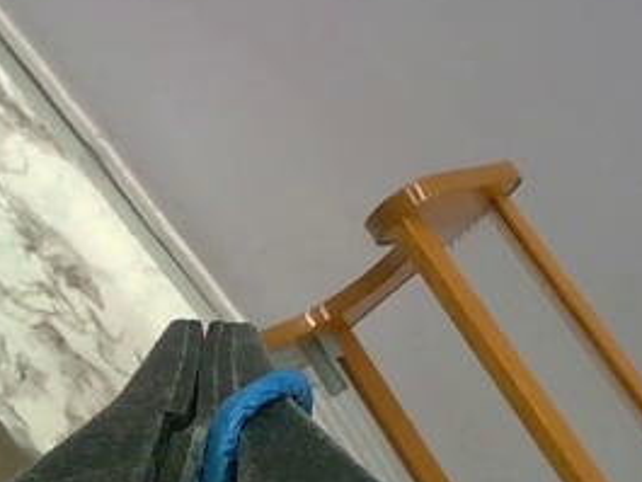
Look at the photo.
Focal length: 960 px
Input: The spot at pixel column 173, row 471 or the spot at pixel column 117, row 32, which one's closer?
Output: The spot at pixel column 173, row 471
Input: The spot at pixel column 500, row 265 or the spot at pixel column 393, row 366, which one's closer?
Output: The spot at pixel column 500, row 265
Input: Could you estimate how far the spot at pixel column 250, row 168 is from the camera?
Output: 715 millimetres
